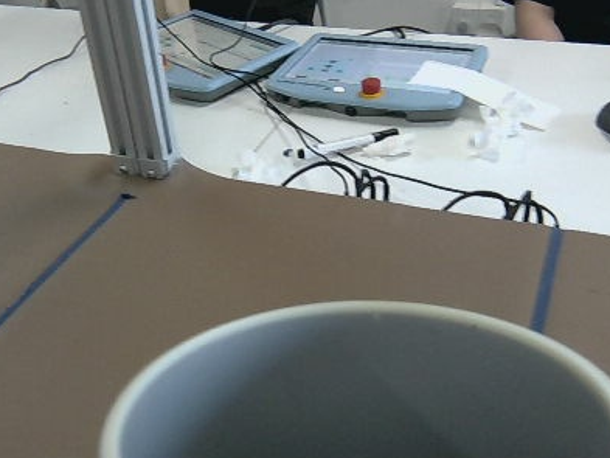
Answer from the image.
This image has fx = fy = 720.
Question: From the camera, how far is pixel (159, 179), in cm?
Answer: 72.5 centimetres

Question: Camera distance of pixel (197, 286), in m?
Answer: 0.588 metres

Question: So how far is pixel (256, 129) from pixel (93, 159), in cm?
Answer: 29.4 centimetres

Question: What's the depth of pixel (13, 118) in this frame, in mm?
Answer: 1104 millimetres

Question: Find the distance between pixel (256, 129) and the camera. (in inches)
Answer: 39.9 inches

